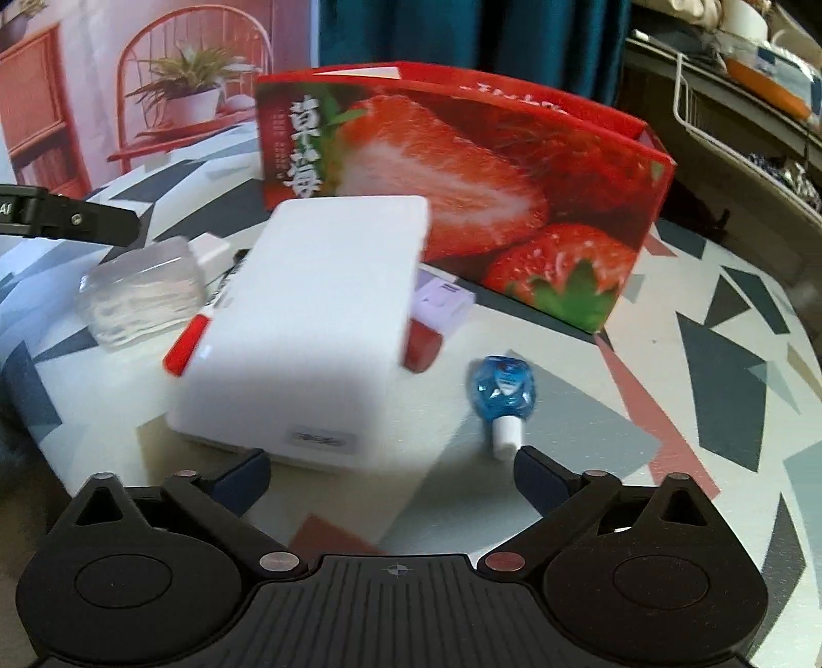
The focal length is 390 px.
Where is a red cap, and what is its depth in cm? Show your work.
Position in the image: (424, 346)
Edges: (419, 372), (426, 326)
Apparent size = sqrt((426 - 419)^2 + (372 - 326)^2) = 47 px
Actual size: about 2.5 cm
Distance from the camera = focal length * actual size / apparent size = 390 * 2.5 / 47 = 20.7 cm
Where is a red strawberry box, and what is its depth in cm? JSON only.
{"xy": [543, 186], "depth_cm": 18.9}
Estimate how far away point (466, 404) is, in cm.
19.2
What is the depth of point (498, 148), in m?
0.188
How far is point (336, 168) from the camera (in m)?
0.255
